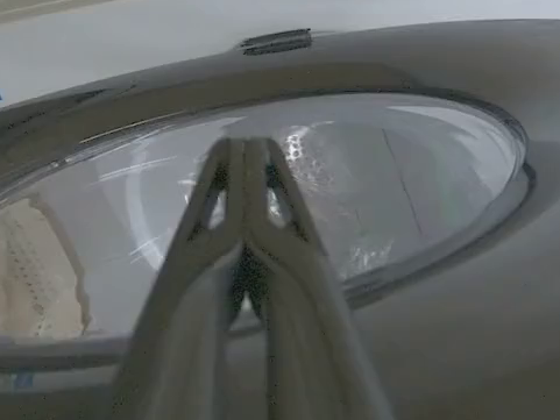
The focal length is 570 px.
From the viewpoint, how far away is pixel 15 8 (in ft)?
2.166

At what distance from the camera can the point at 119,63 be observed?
0.599 meters

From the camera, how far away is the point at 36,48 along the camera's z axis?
611 mm

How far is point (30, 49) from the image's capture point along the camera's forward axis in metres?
0.612

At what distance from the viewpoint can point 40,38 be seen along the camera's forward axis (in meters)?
0.606

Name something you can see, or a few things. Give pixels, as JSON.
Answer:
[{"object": "glass window", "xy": [402, 180]}]
